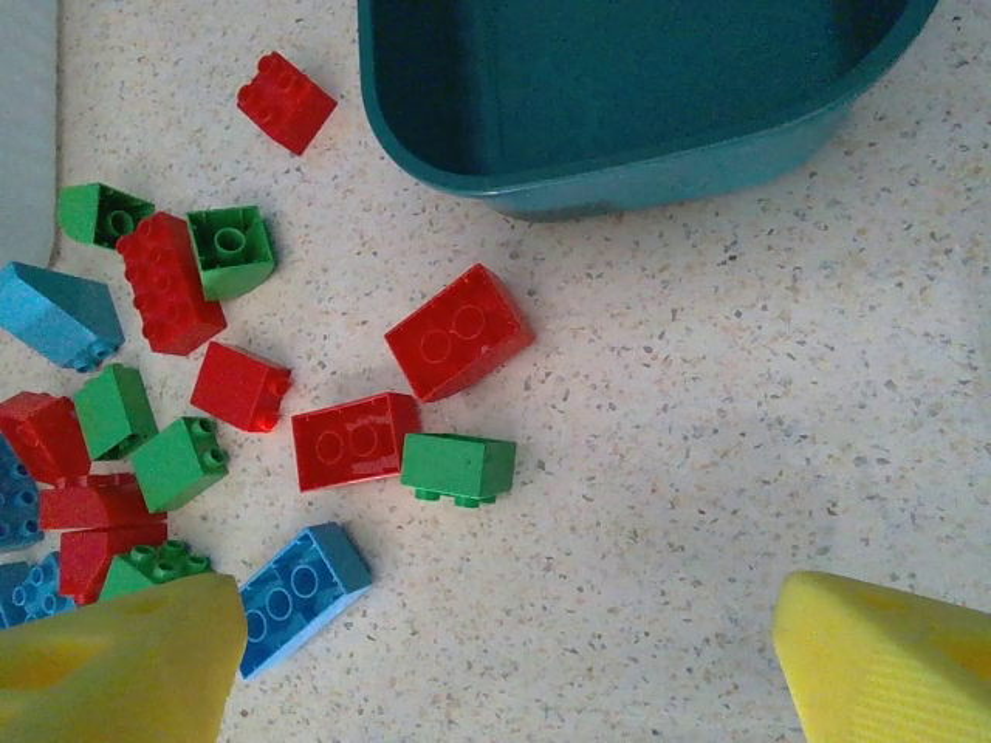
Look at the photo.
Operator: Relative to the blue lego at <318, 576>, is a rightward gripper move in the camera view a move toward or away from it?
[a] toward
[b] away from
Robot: [b] away from
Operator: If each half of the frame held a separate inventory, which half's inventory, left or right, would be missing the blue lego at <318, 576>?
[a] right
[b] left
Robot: [a] right
